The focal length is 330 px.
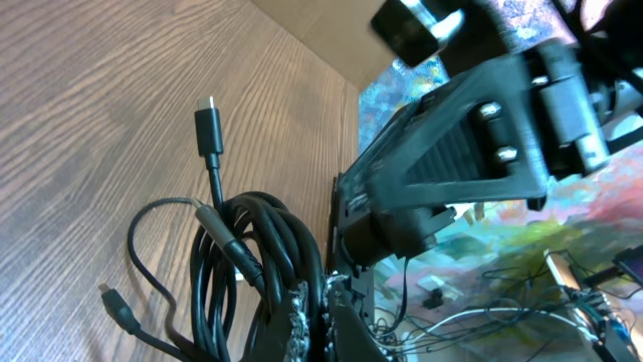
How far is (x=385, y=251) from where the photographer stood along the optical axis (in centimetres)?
39.5

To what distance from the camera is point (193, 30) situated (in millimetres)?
555

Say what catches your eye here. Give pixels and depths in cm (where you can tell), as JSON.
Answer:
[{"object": "coiled cables", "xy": [242, 255]}, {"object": "smaller plug", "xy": [114, 301], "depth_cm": 26.8}]

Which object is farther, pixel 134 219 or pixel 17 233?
pixel 134 219

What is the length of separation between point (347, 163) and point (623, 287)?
1302 mm

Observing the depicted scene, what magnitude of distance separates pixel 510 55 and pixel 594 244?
1.528 meters

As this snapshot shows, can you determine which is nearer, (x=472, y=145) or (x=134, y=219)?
(x=472, y=145)

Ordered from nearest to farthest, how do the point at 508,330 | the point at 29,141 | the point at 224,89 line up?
the point at 29,141 → the point at 224,89 → the point at 508,330

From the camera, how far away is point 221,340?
15.5 centimetres

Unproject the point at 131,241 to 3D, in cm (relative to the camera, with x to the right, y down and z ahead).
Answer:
(-17.9, 5.7, 30.4)

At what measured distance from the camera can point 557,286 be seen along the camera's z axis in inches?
49.78

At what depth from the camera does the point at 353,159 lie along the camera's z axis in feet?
2.174

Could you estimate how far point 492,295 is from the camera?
1567 millimetres

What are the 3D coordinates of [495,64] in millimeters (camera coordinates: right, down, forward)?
(76, -51, 142)

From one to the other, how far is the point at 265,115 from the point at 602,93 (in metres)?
0.456

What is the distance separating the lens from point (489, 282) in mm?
1499

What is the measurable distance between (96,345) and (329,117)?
1.804ft

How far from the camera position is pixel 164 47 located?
484 millimetres
